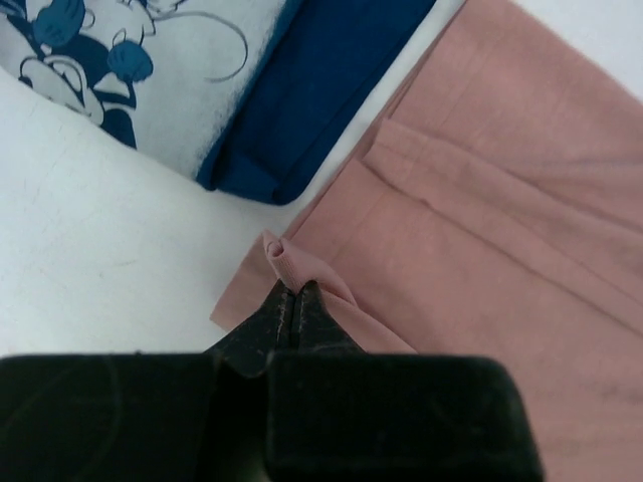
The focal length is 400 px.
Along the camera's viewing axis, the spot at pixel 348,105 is 8.4 inches out.
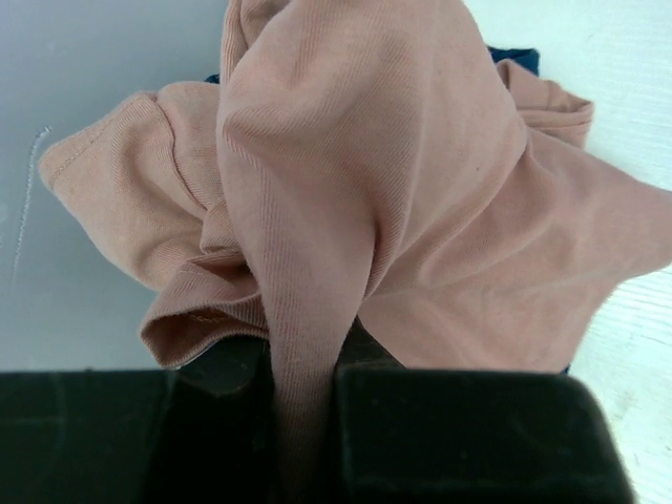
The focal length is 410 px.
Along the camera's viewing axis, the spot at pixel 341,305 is 3.9 inches out.
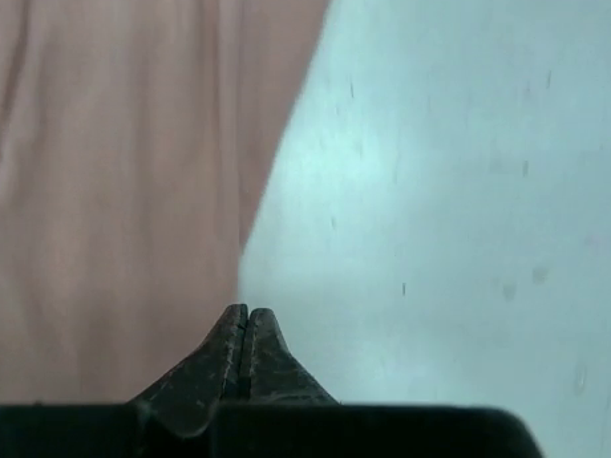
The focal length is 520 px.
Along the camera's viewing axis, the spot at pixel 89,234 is 8.1 inches out.
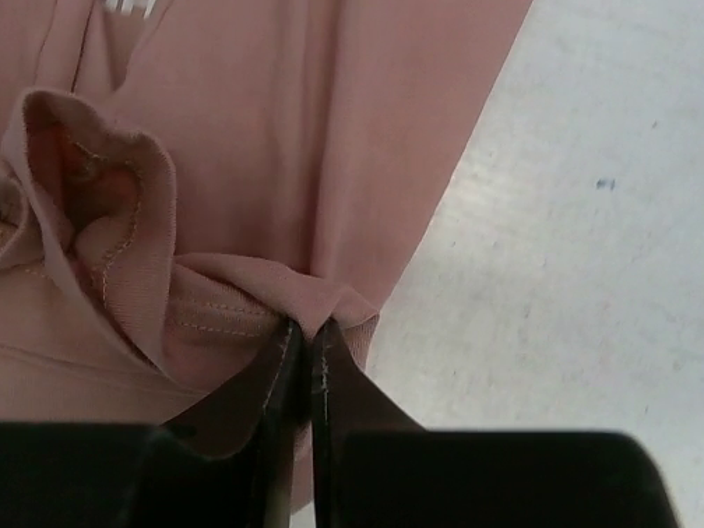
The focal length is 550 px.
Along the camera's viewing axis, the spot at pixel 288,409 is 3.4 inches out.
